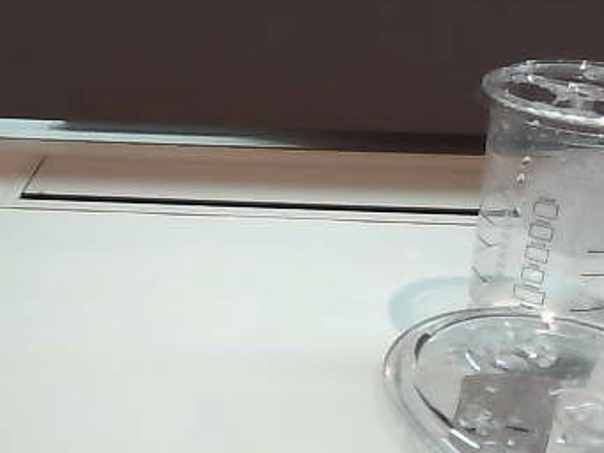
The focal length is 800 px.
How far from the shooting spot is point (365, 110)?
0.73 metres

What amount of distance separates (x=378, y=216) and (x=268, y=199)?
8.7cm

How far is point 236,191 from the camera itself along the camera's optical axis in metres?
0.65

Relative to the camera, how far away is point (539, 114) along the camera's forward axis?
36.6 centimetres

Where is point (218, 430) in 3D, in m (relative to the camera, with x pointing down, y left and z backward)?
(0.097, 0.039, -0.375)

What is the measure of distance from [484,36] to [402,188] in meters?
0.14

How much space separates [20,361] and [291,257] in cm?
20.4

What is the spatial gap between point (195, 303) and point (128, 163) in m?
0.25

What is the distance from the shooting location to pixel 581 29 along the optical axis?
2.285 feet

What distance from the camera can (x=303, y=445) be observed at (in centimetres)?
37.0

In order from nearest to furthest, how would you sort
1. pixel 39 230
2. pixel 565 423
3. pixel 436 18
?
pixel 565 423, pixel 39 230, pixel 436 18

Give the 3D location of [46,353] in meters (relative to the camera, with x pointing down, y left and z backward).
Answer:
(0.069, 0.139, -0.424)

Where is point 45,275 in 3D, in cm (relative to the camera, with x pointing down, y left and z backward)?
(3.1, 16.5, -50.2)

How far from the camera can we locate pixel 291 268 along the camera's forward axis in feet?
1.76

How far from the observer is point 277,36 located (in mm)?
690

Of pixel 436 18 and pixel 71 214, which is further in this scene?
pixel 436 18

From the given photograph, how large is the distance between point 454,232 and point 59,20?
37.1 centimetres

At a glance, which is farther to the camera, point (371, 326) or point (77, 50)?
point (77, 50)

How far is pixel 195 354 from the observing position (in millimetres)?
433

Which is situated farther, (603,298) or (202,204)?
(202,204)

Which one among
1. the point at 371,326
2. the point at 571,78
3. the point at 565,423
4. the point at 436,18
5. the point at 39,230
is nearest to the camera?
the point at 565,423

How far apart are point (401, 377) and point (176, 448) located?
0.544 ft

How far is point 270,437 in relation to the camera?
0.37m
